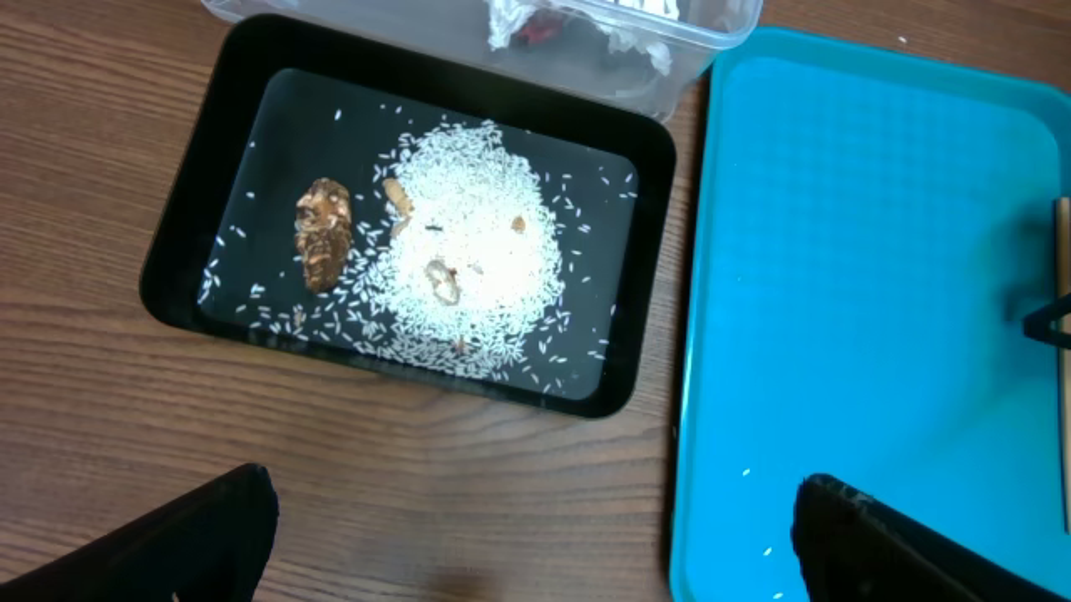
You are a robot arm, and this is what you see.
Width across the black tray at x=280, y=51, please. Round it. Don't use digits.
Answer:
seven inches
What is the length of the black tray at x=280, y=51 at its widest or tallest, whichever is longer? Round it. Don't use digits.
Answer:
eleven inches
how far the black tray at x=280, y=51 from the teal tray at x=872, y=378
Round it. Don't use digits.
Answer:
seventeen inches
